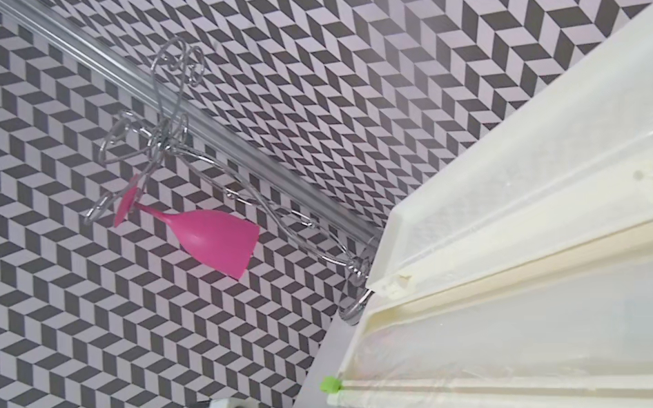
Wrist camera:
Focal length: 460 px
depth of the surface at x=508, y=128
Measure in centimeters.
30
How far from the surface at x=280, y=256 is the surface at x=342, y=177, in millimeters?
181
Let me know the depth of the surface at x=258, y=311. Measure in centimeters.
82
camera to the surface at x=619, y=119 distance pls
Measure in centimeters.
20
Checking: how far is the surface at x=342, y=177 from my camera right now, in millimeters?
797
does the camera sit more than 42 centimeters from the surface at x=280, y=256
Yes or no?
yes
